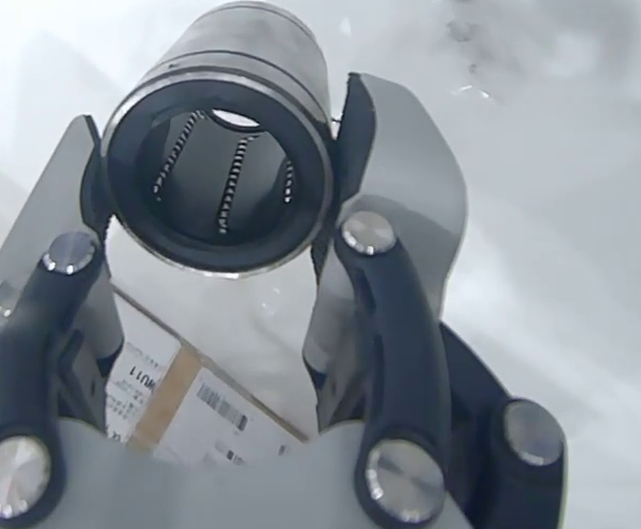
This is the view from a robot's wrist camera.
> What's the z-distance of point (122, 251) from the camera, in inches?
About 11.6 inches
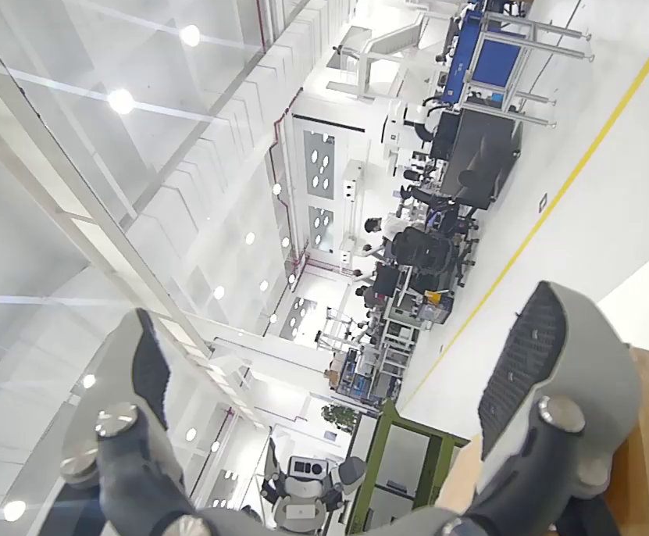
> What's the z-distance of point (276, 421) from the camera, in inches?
About 275.6 inches
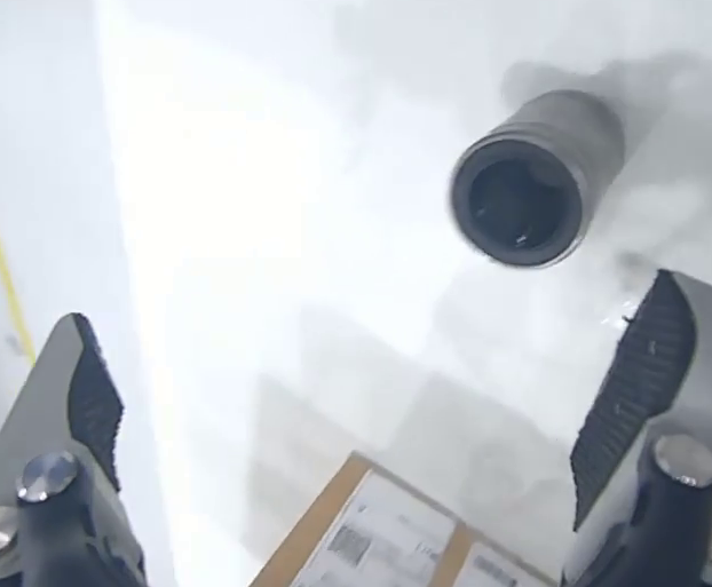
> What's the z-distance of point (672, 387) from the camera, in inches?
About 3.1 inches
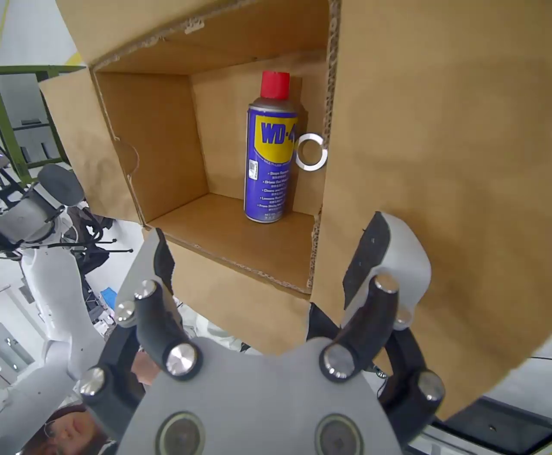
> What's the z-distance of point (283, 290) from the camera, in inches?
About 8.6 inches
